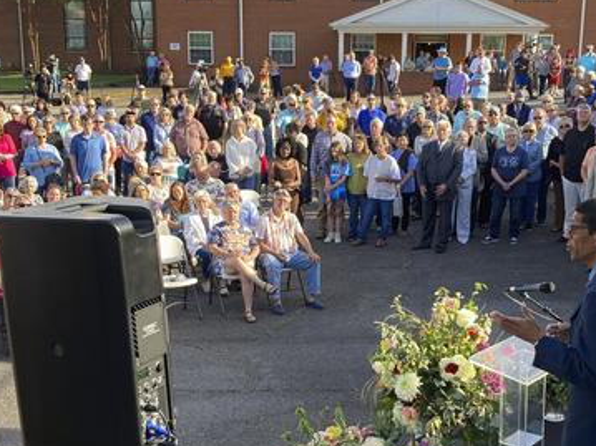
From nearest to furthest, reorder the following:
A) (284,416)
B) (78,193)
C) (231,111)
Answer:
(284,416), (78,193), (231,111)

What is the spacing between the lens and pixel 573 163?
45.3ft

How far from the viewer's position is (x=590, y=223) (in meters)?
4.21

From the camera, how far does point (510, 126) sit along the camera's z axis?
15089mm

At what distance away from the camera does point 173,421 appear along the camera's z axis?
397cm

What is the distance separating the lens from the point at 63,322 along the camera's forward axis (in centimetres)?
359

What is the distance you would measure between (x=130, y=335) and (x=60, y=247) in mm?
438

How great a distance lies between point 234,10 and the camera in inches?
1498

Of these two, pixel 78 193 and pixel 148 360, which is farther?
pixel 78 193

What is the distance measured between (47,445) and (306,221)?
12.7 m

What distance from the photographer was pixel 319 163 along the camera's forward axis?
15656 millimetres

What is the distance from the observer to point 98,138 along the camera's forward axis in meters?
15.6

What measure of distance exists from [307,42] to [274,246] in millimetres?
28120

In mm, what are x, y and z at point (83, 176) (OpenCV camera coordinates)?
(-3696, -796, 15706)

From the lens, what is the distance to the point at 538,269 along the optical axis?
12724mm

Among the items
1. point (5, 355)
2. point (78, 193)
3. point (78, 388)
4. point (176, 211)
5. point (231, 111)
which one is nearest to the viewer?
point (78, 388)

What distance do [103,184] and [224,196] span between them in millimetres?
1600

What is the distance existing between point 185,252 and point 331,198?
3.57 metres

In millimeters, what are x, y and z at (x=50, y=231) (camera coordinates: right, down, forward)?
(-961, 34, 3526)

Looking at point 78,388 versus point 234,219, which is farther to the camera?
point 234,219

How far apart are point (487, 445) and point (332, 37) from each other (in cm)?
3415

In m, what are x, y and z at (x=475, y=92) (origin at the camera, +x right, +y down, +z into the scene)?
(5.29, -3.89, 26.97)
